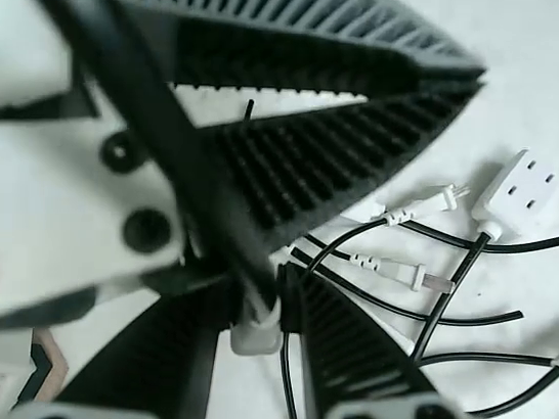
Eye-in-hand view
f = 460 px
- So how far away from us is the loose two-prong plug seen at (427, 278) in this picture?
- 24.7 centimetres
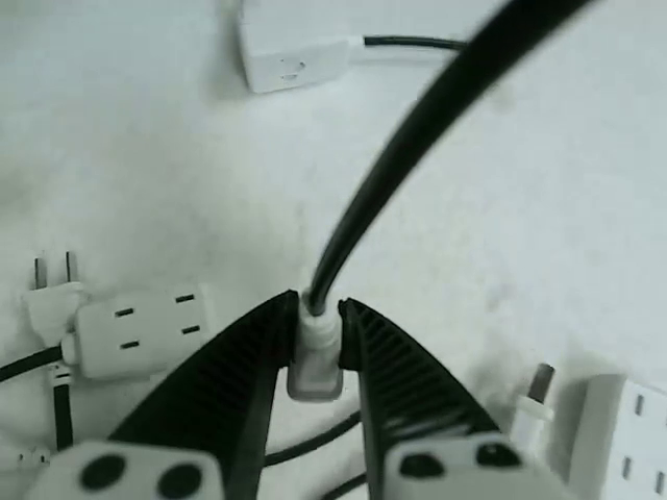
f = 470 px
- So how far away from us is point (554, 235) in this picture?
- 20.9 centimetres
